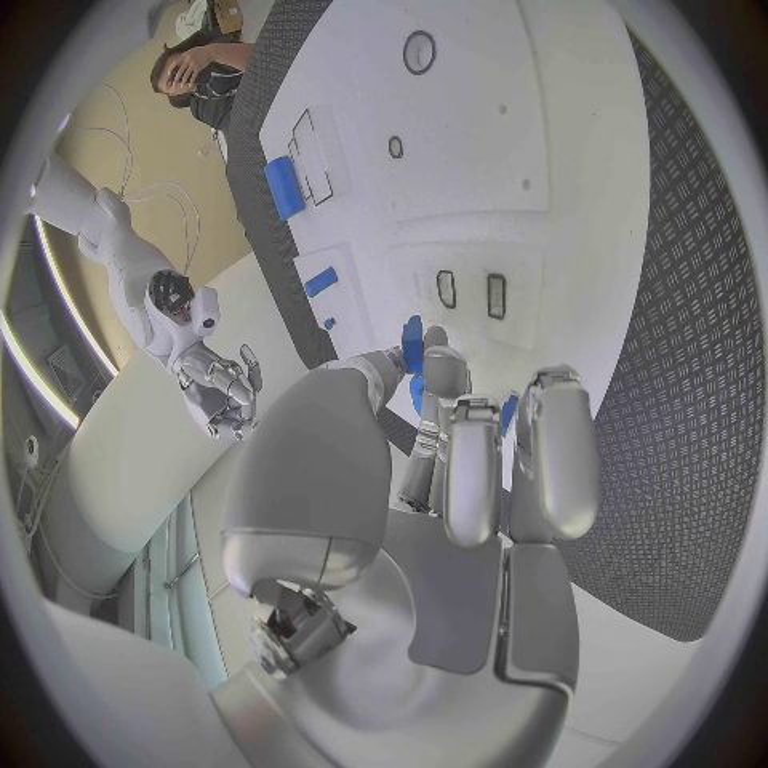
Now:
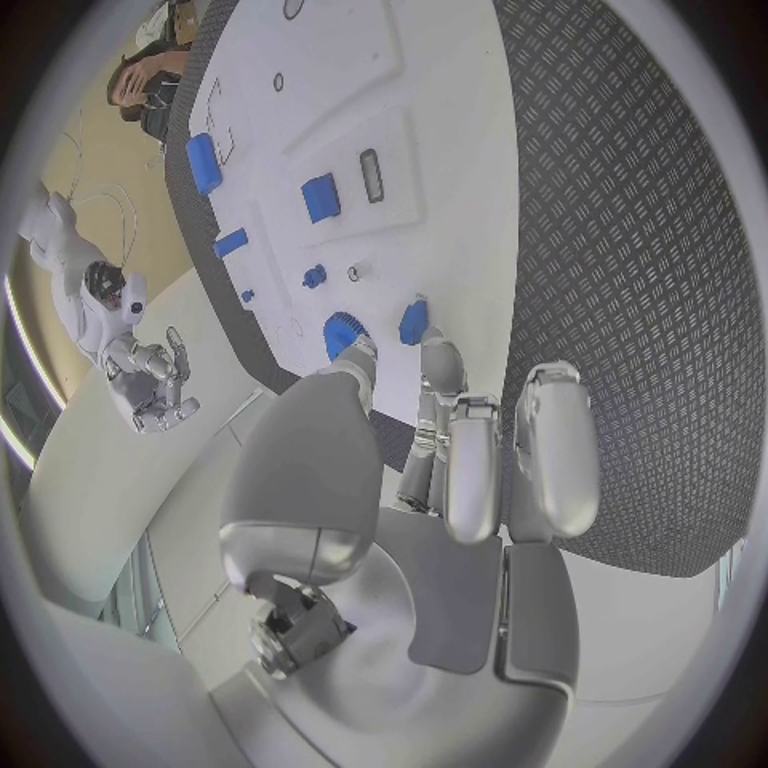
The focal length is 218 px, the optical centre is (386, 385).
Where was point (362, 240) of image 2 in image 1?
[473, 340]
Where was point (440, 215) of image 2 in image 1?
[551, 354]
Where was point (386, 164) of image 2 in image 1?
[513, 293]
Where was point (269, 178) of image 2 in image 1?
[370, 234]
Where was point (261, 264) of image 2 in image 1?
[349, 304]
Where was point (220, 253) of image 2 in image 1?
[311, 295]
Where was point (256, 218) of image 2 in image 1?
[349, 263]
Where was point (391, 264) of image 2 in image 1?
[496, 369]
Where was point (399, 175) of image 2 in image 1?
[523, 308]
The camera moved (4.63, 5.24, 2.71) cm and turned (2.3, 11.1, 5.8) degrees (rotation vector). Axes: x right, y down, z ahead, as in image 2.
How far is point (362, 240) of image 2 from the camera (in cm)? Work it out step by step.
Match in image 1: (473, 340)
Lens distortion: too large to triangulate
Estimated depth ≈ 13.3 cm
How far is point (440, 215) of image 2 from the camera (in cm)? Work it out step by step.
Match in image 1: (551, 354)
Lens distortion: too large to triangulate
Estimated depth ≈ 9.9 cm
